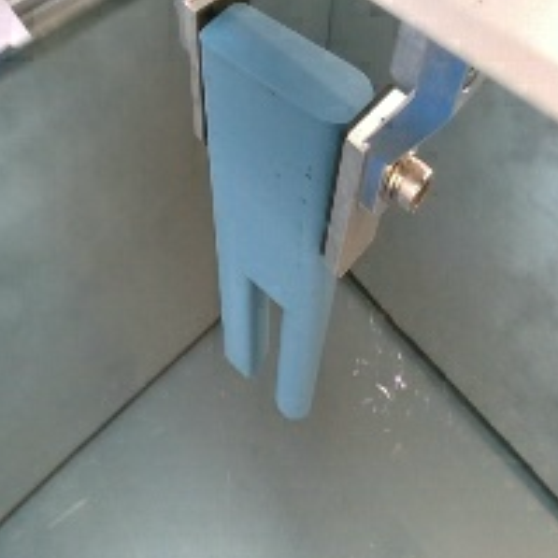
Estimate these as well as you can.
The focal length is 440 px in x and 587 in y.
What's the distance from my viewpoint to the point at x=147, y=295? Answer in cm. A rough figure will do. About 36 cm.
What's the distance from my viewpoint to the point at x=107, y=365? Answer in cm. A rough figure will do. About 35 cm.
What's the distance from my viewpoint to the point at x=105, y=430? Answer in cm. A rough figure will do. About 36 cm.
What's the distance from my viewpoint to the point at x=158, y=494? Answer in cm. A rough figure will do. About 34 cm.
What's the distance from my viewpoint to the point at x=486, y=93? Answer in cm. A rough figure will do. About 35 cm.
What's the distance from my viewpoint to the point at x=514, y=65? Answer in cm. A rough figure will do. About 7 cm.
